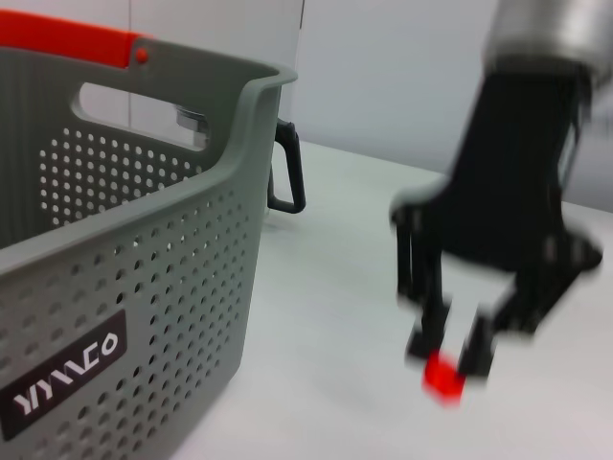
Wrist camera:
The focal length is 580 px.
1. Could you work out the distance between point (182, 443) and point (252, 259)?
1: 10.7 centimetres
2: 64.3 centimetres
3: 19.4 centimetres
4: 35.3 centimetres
1
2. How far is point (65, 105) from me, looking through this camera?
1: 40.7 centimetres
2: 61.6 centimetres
1
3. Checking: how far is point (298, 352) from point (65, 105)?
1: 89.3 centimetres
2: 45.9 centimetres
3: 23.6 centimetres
3
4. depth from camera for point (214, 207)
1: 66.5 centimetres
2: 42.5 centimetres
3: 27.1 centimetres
3
